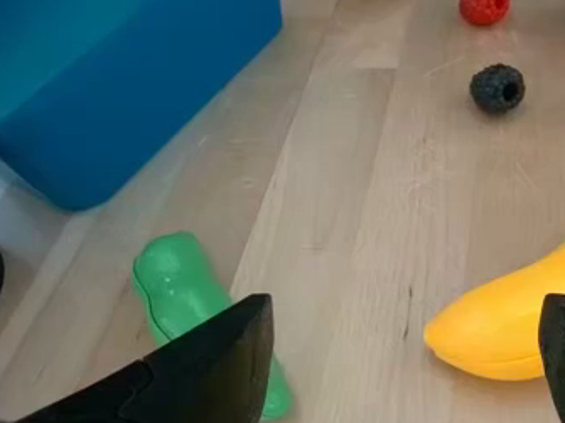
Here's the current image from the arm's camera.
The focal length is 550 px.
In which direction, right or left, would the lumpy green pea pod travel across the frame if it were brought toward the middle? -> right
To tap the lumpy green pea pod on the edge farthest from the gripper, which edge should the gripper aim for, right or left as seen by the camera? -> left
